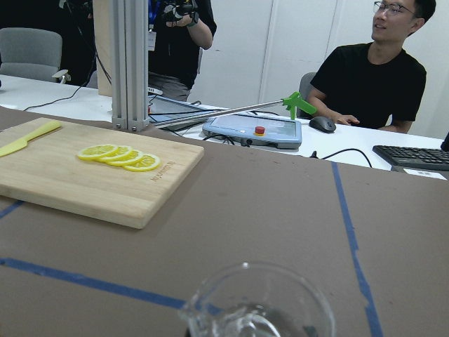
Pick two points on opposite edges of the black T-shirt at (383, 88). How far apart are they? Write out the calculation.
Actual size ≈ 47.5 cm
Edges: (316, 75), (422, 96)
Size in pixels = √((422 - 316)² + (96 - 75)²) = 108 px
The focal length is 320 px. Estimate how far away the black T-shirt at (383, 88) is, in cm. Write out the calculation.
Depth = focal length · actual size / size in pixels = 320 · 47.5 / 108 = 140.7 cm
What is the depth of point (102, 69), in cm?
126.8
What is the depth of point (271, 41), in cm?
231.8
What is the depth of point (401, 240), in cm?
39.9
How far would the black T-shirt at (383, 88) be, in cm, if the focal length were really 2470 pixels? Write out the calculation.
Depth = focal length · actual size / size in pixels = 2470 · 47.5 / 108 = 1086.3 cm
